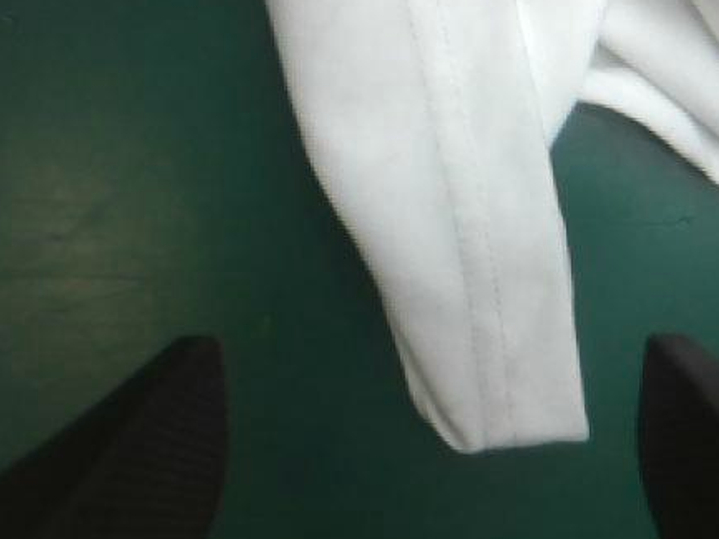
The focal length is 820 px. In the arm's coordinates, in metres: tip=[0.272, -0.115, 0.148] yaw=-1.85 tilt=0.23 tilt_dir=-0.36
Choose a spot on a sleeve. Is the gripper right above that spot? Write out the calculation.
Sleeve: at (477, 302)
Where the gripper would land: (433, 304)
Error right in the picture ~ 0.009 m
Error up in the picture ~ -0.002 m
Picture right, in the arm's axes = (cos(yaw), sin(yaw)) = (cos(-1.85), sin(-1.85)) = (-0.276, -0.961)
Picture up, in the arm's axes = (-sin(yaw), cos(yaw)) = (0.961, -0.276)
Move = error right * picture right + error up * picture up = 0.009 * (-0.276, -0.961) + (-0.002) * (0.961, -0.276) = (-0.004, -0.008) m
Goal = tip + move = (0.272, -0.115) + (-0.004, -0.008) = (0.268, -0.123) m
Distance to move = sqrt((-0.004)**2 + (-0.008)**2) = 0.009 m
Lined up (within 0.02 m)? 0.009 < 0.02, so yes
